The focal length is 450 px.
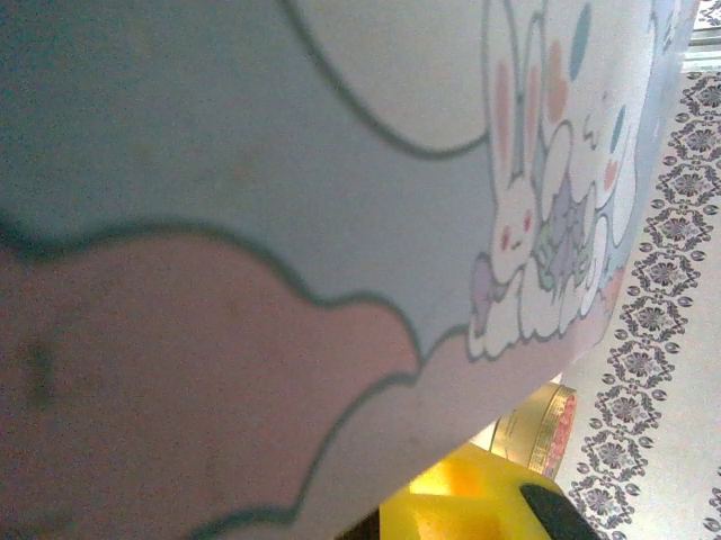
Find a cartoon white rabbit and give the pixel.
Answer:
(514, 225)

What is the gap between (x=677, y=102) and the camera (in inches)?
23.20

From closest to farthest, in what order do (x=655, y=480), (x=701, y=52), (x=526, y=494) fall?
(x=526, y=494) < (x=655, y=480) < (x=701, y=52)

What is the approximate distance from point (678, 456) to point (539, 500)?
606 millimetres

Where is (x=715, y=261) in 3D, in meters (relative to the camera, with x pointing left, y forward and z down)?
(-0.441, 0.533, -0.015)

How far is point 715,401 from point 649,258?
183 mm

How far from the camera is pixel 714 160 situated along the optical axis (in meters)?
0.554

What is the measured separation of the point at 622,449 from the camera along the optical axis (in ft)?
1.787

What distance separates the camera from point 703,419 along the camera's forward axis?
1.670 feet

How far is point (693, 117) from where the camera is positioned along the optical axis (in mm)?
575

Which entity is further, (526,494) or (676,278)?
(676,278)

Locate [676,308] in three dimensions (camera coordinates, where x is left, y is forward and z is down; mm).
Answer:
(-402, 544, 44)

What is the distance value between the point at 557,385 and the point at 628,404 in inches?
10.74

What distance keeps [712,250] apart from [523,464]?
41.1 cm

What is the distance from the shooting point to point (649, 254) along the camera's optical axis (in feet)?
1.875

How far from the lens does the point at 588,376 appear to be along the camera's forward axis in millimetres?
581

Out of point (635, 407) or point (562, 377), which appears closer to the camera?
point (635, 407)

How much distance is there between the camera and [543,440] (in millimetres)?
324
